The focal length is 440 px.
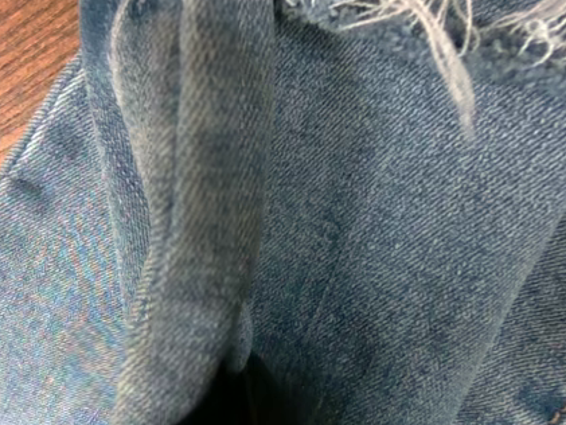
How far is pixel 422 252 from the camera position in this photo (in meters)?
0.084

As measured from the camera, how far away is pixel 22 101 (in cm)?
9.3

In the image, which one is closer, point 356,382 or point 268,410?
point 268,410

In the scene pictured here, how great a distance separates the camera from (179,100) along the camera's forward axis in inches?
3.33

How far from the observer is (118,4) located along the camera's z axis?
85mm

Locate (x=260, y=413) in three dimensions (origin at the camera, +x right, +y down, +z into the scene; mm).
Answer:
(-4, 31, 66)

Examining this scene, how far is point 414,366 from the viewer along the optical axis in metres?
0.089

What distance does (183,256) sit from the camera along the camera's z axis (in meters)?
0.091

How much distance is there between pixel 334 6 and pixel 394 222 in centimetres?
4.0

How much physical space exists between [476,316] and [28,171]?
10.0 cm

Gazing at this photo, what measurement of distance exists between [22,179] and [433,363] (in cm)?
9.8

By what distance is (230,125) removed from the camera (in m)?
0.085

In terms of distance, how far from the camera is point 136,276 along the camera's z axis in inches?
3.82

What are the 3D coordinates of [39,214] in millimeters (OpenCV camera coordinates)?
(-58, 0, 98)

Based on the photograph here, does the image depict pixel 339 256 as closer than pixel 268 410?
No

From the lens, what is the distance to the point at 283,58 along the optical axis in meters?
0.082

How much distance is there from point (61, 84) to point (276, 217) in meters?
0.055

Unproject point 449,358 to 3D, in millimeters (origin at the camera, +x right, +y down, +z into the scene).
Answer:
(32, 28, 87)
